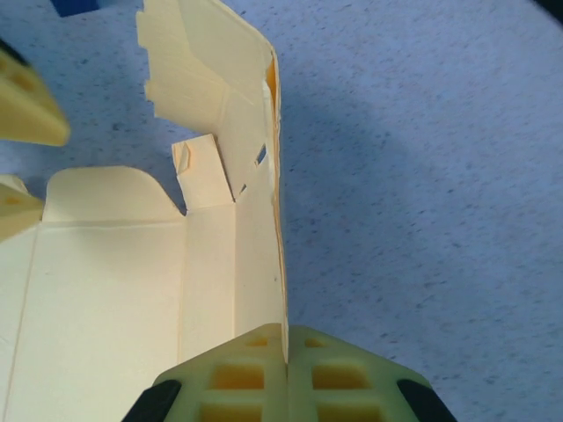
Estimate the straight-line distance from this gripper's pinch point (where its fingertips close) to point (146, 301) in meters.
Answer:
0.142

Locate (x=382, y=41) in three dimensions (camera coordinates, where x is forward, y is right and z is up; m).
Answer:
(0.325, 0.094, 0.164)

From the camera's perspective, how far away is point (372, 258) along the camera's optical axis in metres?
0.265

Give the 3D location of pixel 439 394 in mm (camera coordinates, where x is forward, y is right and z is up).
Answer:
(245, 113, -129)

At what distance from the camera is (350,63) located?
312 millimetres

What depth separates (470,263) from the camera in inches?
10.88

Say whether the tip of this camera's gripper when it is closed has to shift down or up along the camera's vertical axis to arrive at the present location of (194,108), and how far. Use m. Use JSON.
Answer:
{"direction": "up", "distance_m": 0.095}

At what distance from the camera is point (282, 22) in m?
0.313

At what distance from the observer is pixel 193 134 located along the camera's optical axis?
27.0 centimetres

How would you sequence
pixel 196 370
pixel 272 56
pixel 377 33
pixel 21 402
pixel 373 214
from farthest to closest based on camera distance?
pixel 377 33 > pixel 373 214 > pixel 21 402 > pixel 272 56 > pixel 196 370

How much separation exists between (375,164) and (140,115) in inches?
7.60

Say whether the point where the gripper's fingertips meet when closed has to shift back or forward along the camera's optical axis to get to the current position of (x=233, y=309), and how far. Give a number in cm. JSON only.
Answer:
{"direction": "forward", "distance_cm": 11.7}

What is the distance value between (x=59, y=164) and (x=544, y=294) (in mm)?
392

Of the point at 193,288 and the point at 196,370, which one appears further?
the point at 193,288

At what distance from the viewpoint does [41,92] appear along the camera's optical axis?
17.1 cm

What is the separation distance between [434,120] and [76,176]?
0.959ft

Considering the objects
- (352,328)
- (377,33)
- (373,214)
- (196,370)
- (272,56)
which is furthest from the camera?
(377,33)

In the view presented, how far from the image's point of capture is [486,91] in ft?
1.075

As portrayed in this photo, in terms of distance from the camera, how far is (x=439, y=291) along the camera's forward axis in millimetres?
266

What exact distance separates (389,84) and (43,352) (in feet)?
1.068

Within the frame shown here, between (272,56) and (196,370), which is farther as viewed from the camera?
(272,56)

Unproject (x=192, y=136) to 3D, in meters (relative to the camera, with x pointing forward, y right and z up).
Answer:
(0.270, -0.071, 0.061)

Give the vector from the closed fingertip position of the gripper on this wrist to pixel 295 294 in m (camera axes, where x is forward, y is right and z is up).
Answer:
(0.156, 0.008, -0.024)

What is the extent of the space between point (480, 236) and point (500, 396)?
12.1cm

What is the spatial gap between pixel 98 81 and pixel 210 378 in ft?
0.919

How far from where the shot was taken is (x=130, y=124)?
0.870 feet

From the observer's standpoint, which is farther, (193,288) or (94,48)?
(94,48)
